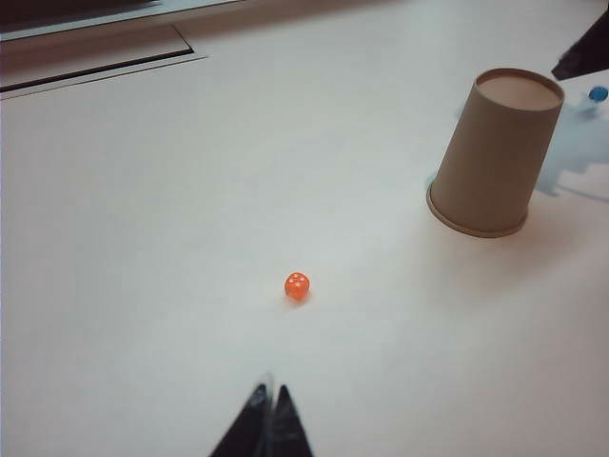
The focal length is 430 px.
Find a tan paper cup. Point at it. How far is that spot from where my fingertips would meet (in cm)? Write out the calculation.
Where the fingertips would meet: at (270, 402), depth: about 9.5 cm
Tan paper cup: at (479, 194), depth: about 28.3 cm
Forward = object depth - fingertip depth = 28.3 - 9.5 = 18.8 cm
Right of the fingertips: about 11.8 cm
Down from the fingertips: about -6.1 cm
Total distance = sqrt(forward^2 + right^2 + down^2) = sqrt(18.8^2 + 11.8^2 + (-6.1)^2) = 23.0 cm
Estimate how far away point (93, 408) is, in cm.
21.6
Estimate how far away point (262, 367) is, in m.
0.231
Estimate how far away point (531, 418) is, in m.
0.214
